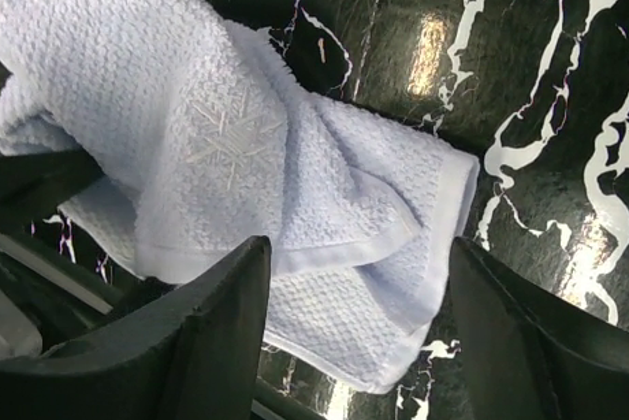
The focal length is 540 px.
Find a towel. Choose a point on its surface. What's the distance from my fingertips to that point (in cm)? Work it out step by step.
Where the fingertips would meet: at (358, 251), depth: about 14.9 cm
Towel: at (218, 153), depth: about 21.8 cm
Forward = object depth - fingertip depth = 21.8 - 14.9 = 6.9 cm
Right of the fingertips: about -5.8 cm
Down from the fingertips: about -3.0 cm
Distance = sqrt(forward^2 + right^2 + down^2) = sqrt(6.9^2 + (-5.8)^2 + (-3.0)^2) = 9.5 cm
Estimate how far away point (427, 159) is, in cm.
22.9
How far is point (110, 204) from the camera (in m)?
0.270
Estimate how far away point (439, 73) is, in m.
0.229
